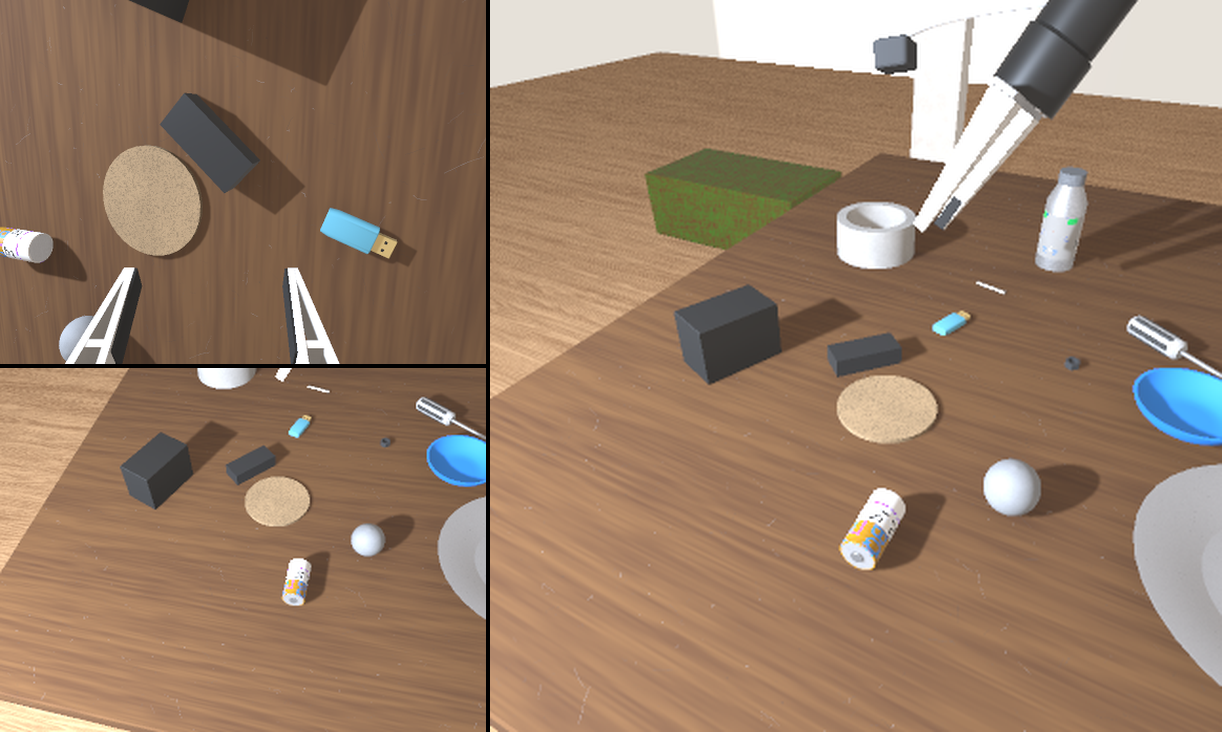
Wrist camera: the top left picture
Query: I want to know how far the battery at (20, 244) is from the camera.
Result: 0.308 m
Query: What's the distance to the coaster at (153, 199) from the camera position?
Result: 0.280 m
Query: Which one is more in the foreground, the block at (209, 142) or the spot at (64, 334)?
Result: the block at (209, 142)
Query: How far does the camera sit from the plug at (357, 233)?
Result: 0.228 m
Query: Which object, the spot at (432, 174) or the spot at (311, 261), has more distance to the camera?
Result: the spot at (311, 261)
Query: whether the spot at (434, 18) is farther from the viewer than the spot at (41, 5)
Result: no
